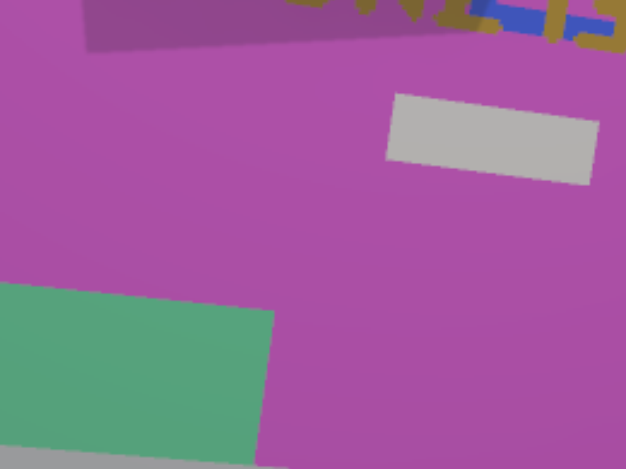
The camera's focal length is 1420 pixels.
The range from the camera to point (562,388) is 0.203 metres.
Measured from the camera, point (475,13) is 0.193 metres away.
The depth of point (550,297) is 0.200 metres.
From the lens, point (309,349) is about 0.200 metres away.
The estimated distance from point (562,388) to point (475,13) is 0.055 metres.
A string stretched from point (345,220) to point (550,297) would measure 0.031 metres.
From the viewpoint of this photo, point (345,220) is 0.197 metres away.
